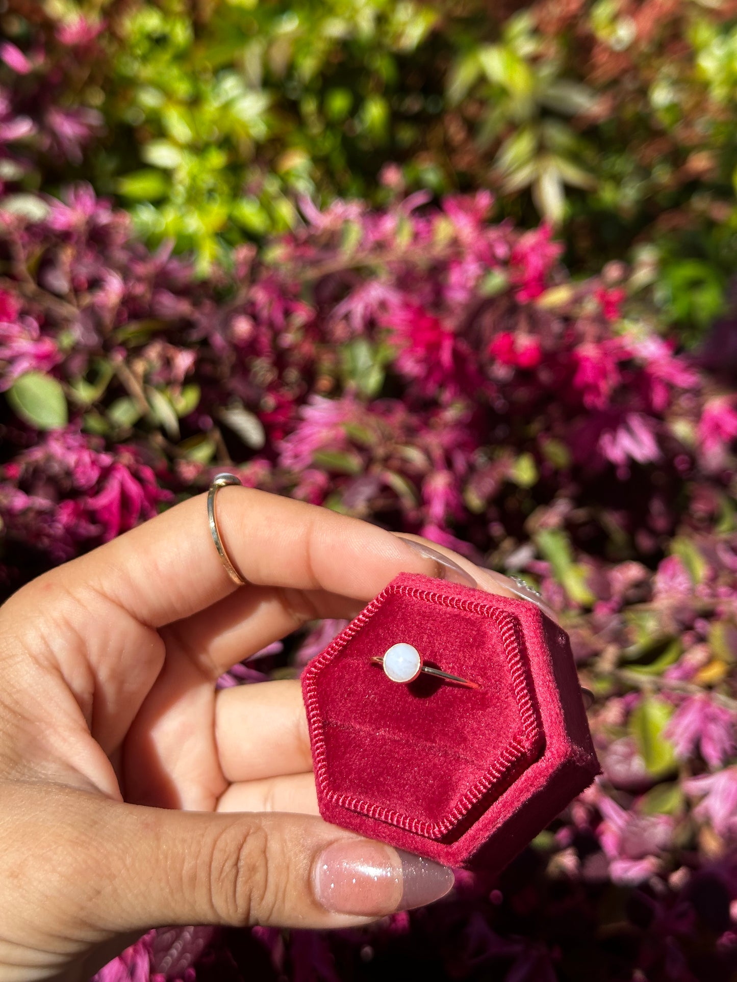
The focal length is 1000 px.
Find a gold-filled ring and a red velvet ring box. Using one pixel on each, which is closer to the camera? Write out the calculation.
Gold-filled ring: at (215, 528), depth ≈ 18.3 cm
Red velvet ring box: at (444, 726), depth ≈ 14.5 cm
Compare the depths: 14.5 < 18.3
Answer: red velvet ring box
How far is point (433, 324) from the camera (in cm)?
22.3
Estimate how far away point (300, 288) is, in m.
0.247
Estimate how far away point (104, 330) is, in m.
0.223
